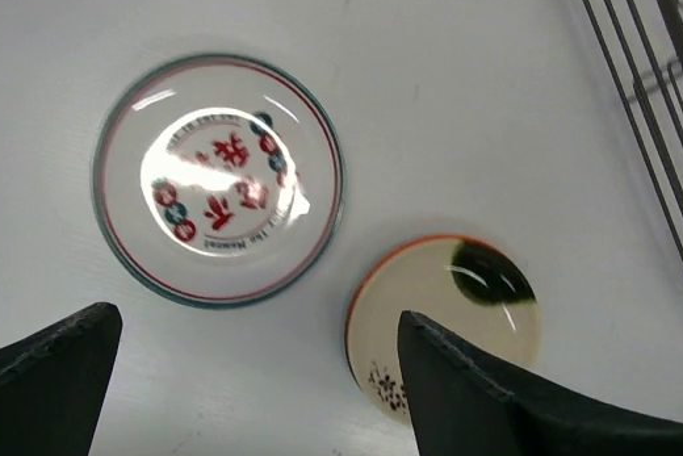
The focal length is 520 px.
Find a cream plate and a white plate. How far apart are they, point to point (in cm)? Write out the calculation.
Cream plate: at (457, 281), depth ≈ 40.8 cm
White plate: at (218, 178), depth ≈ 37.8 cm
Difference across the image ≈ 20.1 cm
Depth difference = 40.8 - 37.8 = 3.0 cm
Distance = √(difference across the image² + depth difference²) = √(20.1² + 3.0²) = 20.3 cm
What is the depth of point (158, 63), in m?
0.378
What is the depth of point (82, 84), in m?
0.377
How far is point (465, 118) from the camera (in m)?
0.400
